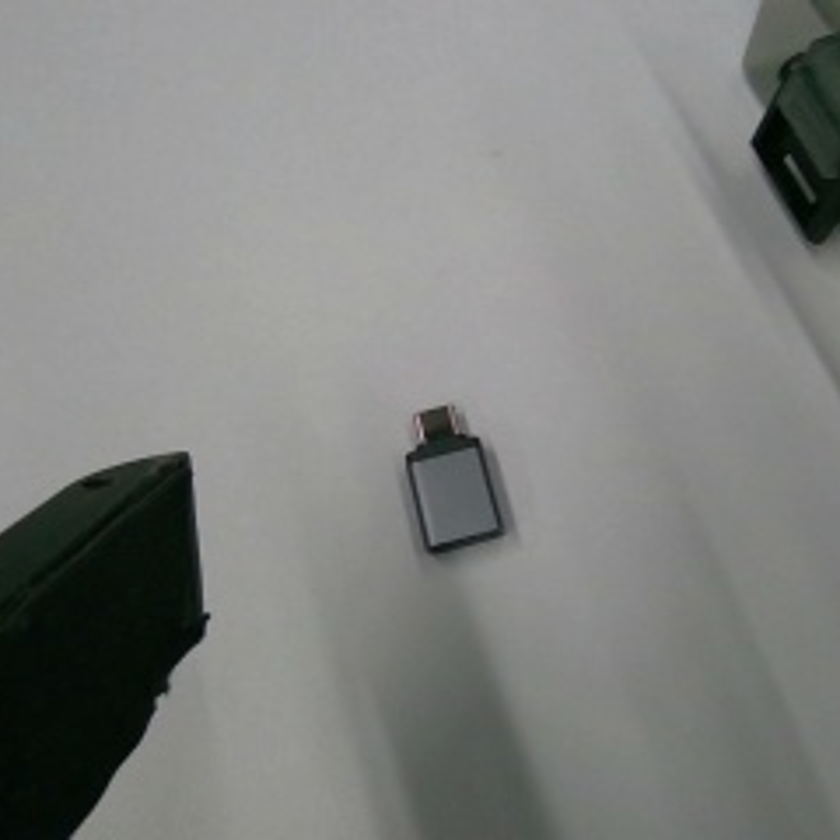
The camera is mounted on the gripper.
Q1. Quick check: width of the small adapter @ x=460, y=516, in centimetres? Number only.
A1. 1.3

